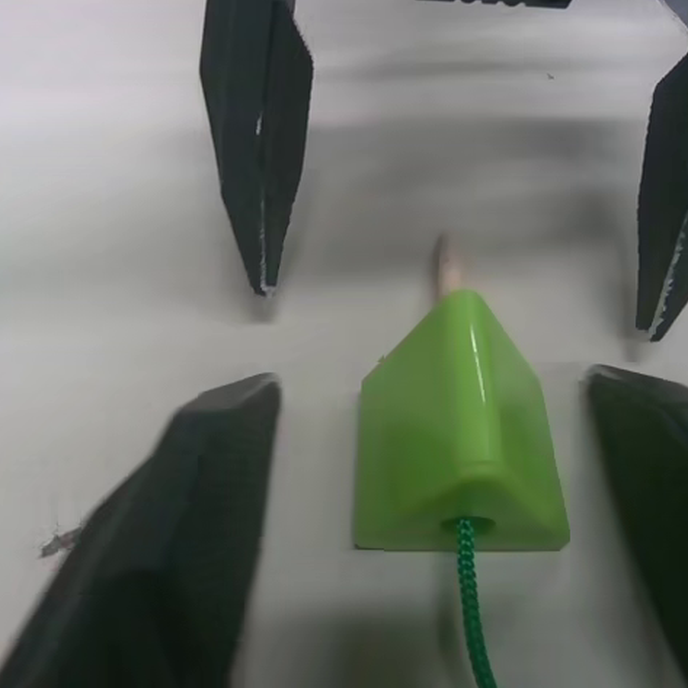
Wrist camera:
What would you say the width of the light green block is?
3.0 cm.
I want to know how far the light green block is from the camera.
7.6 cm.
